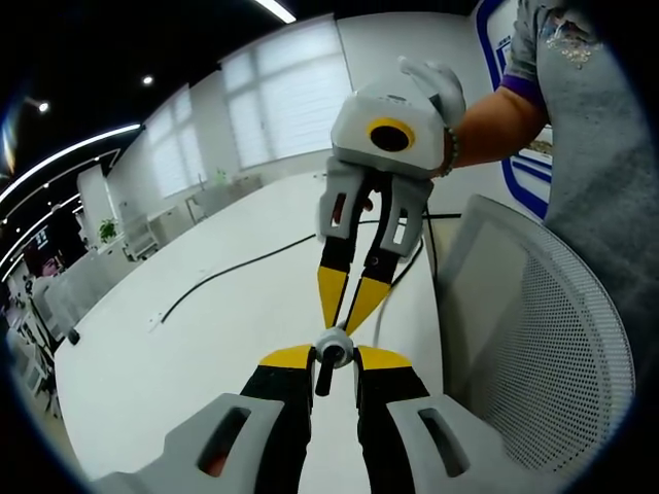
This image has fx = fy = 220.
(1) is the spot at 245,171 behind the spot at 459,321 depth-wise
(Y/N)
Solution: Y.
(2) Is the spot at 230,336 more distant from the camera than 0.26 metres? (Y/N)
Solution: Y.
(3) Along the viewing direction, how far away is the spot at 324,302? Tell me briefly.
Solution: 0.152 metres from the camera.
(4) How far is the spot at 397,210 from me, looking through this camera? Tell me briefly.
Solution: Close to 0.153 metres.
